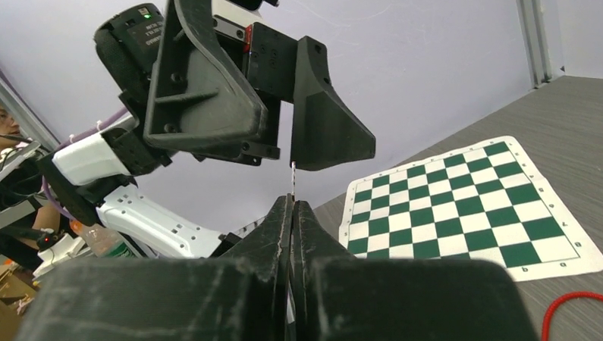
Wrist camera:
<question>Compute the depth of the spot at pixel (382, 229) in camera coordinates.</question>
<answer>Roughly 56.9 cm from the viewpoint.</answer>
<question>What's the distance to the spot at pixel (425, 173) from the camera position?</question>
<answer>About 65.0 cm.</answer>
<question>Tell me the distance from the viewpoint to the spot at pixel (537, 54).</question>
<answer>Estimated at 75.6 cm.</answer>
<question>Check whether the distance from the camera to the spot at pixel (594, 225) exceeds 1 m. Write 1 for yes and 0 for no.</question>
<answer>0</answer>
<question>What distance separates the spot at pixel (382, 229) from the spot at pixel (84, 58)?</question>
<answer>Approximately 64.3 cm.</answer>
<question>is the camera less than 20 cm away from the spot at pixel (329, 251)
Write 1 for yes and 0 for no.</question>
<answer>1</answer>
